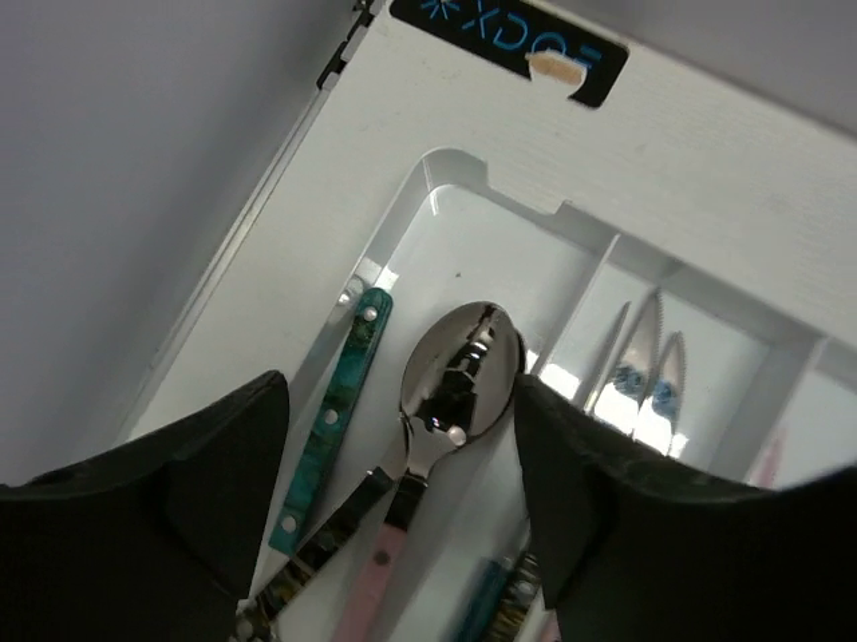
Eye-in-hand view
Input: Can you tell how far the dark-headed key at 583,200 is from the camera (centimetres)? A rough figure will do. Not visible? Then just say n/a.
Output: n/a
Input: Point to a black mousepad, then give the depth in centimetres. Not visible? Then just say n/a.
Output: n/a
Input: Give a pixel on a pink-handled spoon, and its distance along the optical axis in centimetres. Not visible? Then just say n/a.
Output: 462,368, 20cm
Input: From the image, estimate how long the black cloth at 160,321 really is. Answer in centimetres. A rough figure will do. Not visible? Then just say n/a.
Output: n/a
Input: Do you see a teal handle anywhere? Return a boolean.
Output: true
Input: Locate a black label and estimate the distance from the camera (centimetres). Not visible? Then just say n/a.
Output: 510,47, 24cm
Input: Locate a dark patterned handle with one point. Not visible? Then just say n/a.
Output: 322,549
